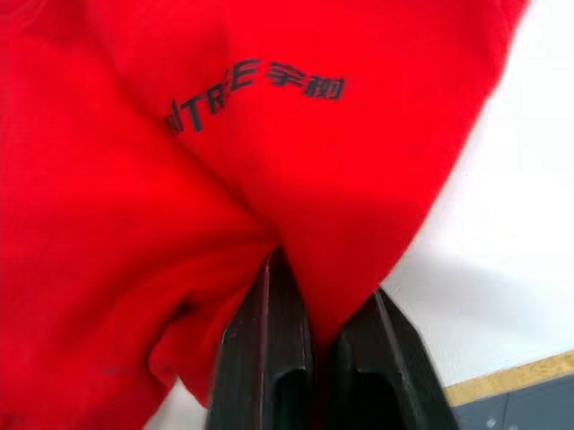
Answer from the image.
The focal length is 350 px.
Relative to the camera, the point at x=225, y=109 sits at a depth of 0.088 meters.
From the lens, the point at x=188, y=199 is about 0.095 meters away.
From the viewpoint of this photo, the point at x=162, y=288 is 0.096 meters away.
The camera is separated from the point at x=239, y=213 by 0.092 meters.
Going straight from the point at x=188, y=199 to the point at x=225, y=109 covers 0.026 meters.
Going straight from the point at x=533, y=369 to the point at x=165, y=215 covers 0.130 meters.
